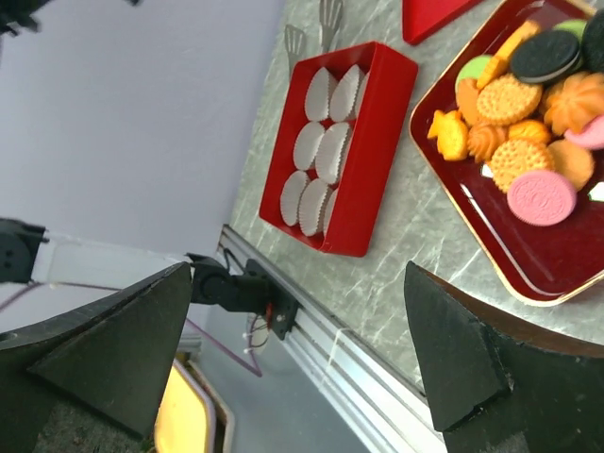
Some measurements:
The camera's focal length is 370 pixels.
[INFO] the pink cookie at [542, 197] depth from viewpoint: 271 mm
[INFO] depth to the round orange cookie at [506, 101]: 292 mm
[INFO] the tray at [378, 125] forward separation from the gripper tips along the gripper's axis: 275 mm
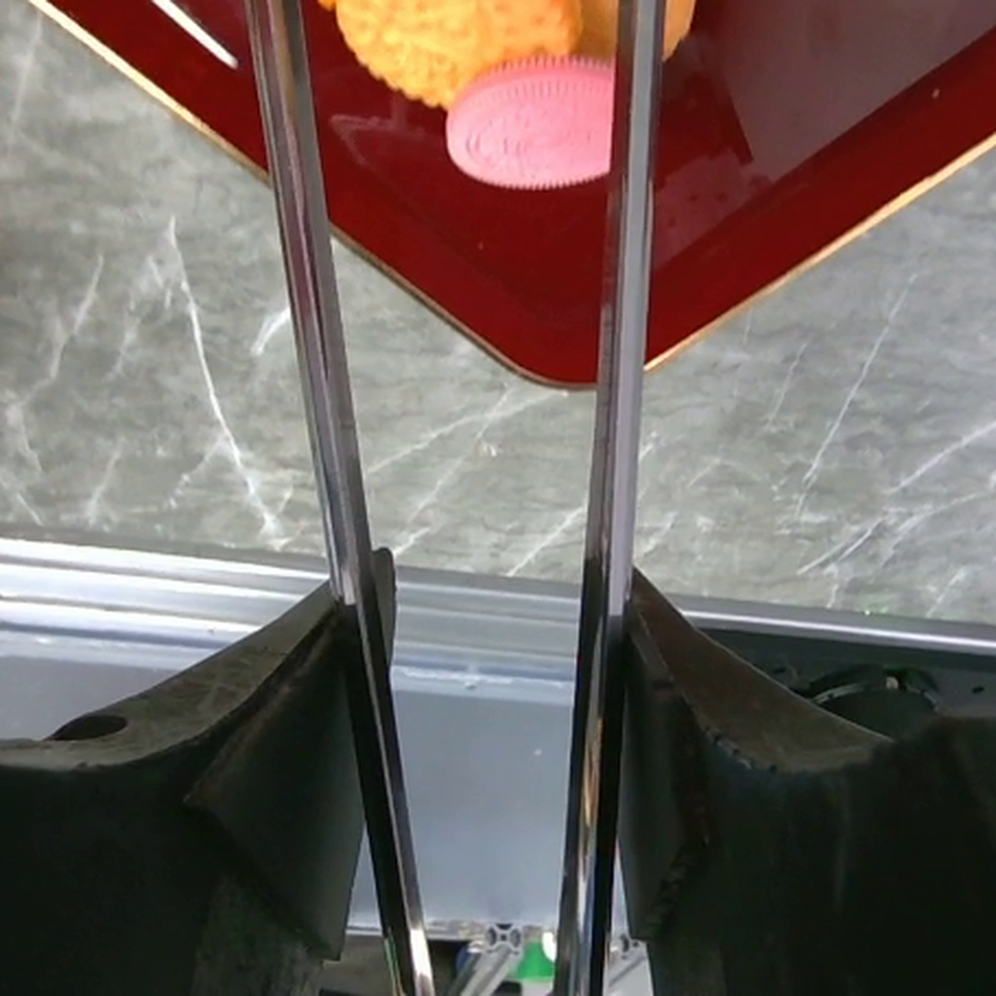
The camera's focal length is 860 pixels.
[INFO] the red tray at [835, 88] depth from viewpoint: 202 mm
[INFO] depth to the pink cookie at [529, 123]: 186 mm
